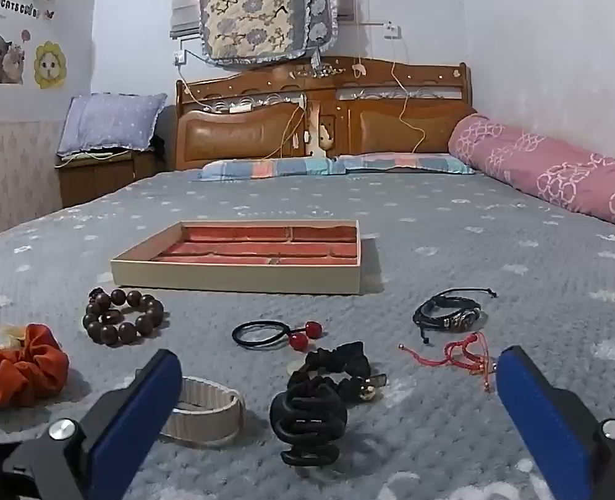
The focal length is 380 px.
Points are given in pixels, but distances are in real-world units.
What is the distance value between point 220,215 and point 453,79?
5.977 feet

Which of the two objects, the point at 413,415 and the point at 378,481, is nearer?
the point at 378,481

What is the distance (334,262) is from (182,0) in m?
2.345

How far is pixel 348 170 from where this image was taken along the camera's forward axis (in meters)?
1.725

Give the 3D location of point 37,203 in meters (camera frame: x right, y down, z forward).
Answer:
(-1.578, -0.254, 1.797)

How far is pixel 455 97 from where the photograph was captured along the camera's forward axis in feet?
6.770

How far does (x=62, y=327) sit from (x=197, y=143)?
75.79 inches

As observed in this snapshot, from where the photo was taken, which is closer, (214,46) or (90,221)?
(90,221)

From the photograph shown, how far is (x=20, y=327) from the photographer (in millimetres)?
298

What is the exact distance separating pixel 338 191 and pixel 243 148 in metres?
1.026

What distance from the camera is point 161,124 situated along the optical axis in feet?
7.226

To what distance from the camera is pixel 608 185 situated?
0.687 metres

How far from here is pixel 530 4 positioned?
116.8 cm

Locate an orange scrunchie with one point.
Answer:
(18, 371)

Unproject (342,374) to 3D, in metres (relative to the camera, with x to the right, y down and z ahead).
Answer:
(0.027, 0.098, 0.289)

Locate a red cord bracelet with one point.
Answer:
(458, 354)

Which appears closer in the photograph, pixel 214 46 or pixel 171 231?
pixel 171 231

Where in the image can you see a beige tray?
(236, 279)

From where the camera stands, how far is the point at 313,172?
1701 mm

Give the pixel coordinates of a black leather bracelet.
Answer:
(450, 314)

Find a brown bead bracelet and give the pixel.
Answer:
[122,315]

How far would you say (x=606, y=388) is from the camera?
201 millimetres

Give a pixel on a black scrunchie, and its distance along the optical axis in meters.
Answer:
(345, 370), 0.277 meters
